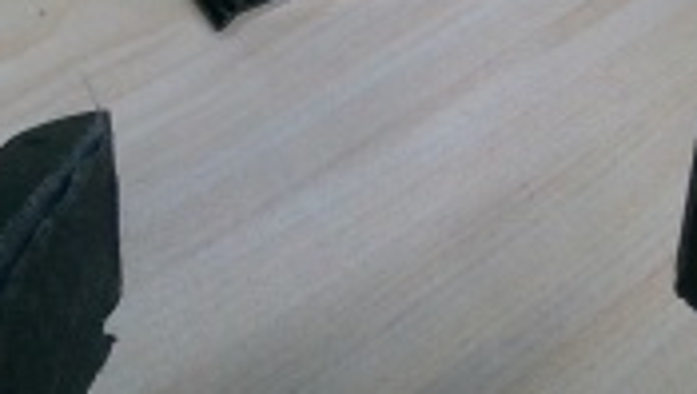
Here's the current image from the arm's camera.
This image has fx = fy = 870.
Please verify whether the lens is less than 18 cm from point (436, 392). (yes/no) Yes
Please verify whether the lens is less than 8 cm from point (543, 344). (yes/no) No
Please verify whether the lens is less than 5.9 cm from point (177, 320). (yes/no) No
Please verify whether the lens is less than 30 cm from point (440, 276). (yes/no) Yes
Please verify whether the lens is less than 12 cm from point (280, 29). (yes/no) No
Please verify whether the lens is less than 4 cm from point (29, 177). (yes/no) No
